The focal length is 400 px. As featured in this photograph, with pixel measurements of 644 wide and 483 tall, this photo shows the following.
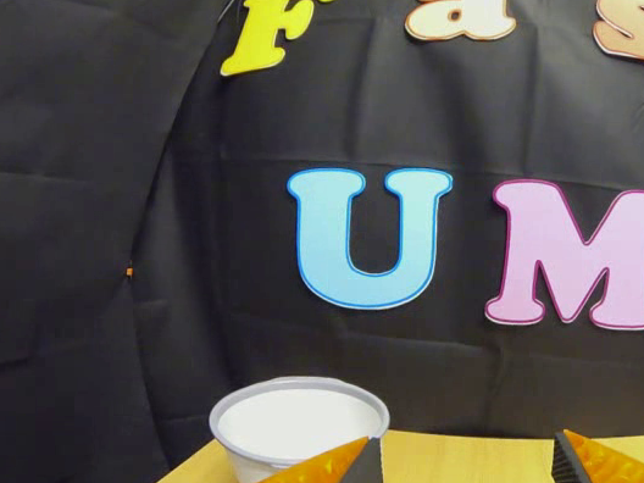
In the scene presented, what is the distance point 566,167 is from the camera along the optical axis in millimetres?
466

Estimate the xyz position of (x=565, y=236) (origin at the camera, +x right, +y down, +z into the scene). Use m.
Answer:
(0.342, -0.014, 0.469)

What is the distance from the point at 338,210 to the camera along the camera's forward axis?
610 mm

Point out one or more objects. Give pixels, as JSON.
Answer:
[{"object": "white garbage bin", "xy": [298, 431]}]

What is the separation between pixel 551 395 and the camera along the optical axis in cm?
49.9

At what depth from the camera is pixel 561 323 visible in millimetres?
484

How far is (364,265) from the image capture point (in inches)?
23.81

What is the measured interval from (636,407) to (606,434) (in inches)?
3.18

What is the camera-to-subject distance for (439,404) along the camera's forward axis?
57.9 cm

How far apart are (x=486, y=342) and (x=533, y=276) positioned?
0.142m

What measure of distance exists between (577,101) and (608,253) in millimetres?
271

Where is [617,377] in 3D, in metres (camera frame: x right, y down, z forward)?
(0.460, 0.253, 0.449)

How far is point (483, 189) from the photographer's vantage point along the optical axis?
521 mm

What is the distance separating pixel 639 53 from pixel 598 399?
0.684 metres

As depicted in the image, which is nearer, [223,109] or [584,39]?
[584,39]

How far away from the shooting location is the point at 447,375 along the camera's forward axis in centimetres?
56.8
